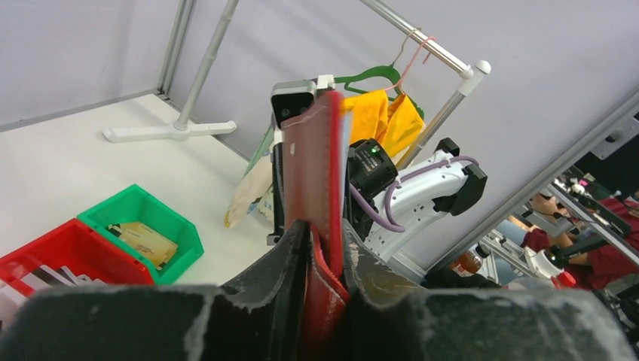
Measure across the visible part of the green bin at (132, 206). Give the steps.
Physical size ≈ 18.2 cm
Edges: (108, 198), (189, 265)
Size in pixels = √((189 − 108)² + (265 − 198)²) = 105 px
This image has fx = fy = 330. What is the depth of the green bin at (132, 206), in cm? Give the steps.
Depth = focal length × physical size ÷ size in pixels = 330 × 18.2 ÷ 105 = 57.2 cm
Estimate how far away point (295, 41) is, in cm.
85.6
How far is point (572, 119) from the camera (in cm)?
72.4
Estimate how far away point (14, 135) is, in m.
0.645
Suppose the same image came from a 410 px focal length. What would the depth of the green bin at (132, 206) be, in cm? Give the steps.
Depth = focal length × physical size ÷ size in pixels = 410 × 18.2 ÷ 105 = 71.1 cm
